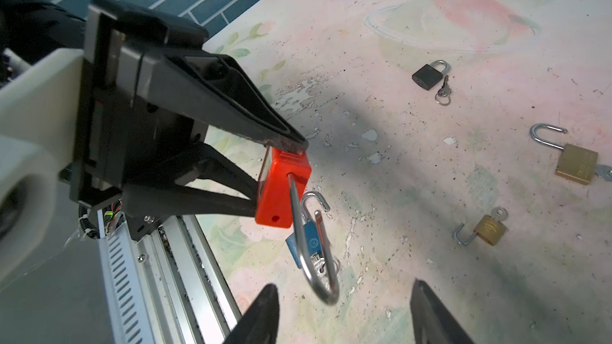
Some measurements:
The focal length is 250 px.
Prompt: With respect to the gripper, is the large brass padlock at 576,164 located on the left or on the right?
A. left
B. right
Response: B

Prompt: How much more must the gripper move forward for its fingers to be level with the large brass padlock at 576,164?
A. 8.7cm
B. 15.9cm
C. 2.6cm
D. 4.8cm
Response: B

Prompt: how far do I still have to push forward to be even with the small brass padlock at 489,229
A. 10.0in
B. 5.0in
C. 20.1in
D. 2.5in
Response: B

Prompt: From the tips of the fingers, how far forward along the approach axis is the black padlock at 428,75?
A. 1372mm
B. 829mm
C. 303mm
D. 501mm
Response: C

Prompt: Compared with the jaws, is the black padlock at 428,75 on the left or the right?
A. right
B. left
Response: A

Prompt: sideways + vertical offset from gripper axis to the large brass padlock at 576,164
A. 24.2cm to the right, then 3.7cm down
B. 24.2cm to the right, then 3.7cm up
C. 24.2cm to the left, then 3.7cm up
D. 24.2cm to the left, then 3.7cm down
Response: A

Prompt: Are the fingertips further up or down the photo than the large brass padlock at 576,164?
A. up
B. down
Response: B

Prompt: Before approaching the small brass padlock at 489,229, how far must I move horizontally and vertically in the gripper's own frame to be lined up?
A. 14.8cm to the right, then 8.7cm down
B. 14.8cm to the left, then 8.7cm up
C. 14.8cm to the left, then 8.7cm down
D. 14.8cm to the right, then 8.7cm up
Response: A

